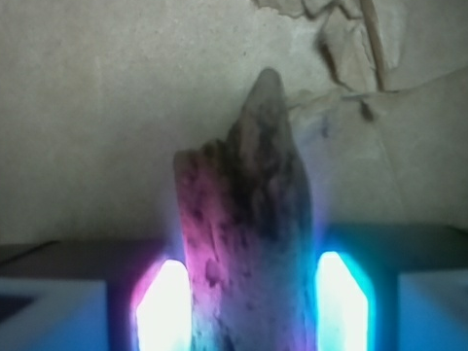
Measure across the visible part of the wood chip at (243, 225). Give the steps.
Physical size ≈ 2.5 cm
Edge pixels: (181, 230), (311, 220)
Size in pixels = √((311 - 181)² + (230 - 220)²) = 130 px
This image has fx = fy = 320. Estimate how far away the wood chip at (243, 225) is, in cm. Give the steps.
Depth = focal length · physical size / size in pixels = 320 · 2.5 / 130 = 6.2 cm
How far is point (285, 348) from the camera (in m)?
0.060
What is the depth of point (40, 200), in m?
0.061
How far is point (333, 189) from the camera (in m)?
0.062
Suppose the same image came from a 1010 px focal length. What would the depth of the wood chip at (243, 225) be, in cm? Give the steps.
Depth = focal length · physical size / size in pixels = 1010 · 2.5 / 130 = 19.4 cm
